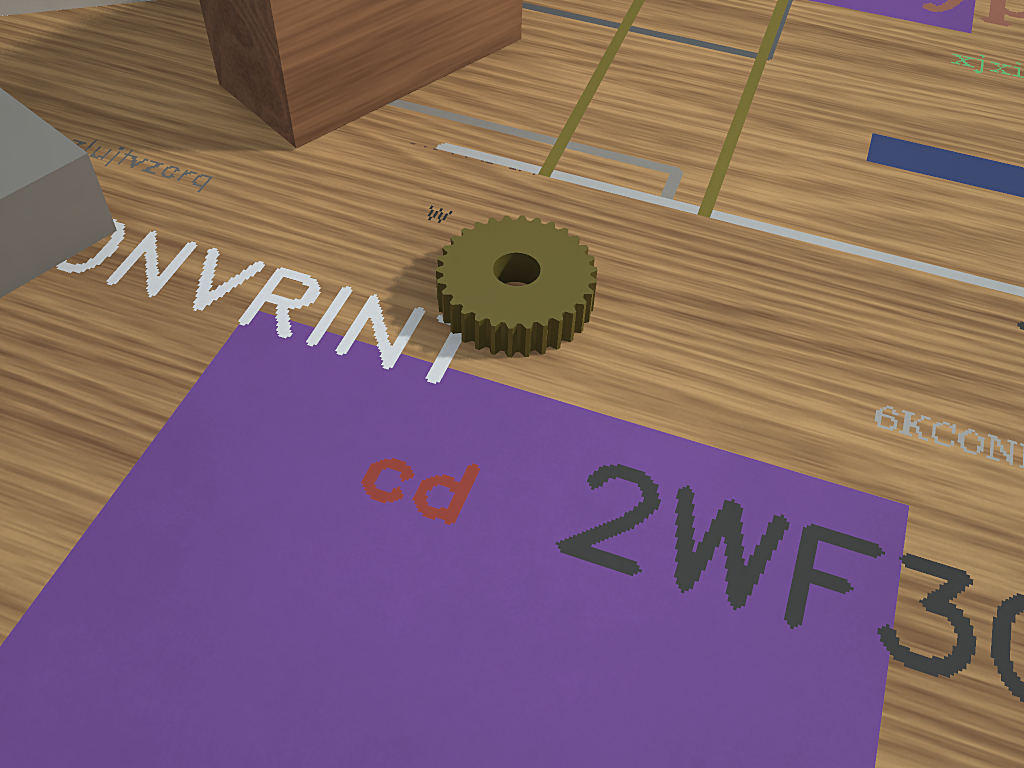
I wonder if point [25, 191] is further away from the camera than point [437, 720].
Yes.
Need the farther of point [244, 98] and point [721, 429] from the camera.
Point [244, 98].
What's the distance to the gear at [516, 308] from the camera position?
Roughly 22.3 cm.
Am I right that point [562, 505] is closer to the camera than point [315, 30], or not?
Yes.
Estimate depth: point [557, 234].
Roughly 23.9 cm.
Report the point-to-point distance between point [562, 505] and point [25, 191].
Roughly 14.0 cm.
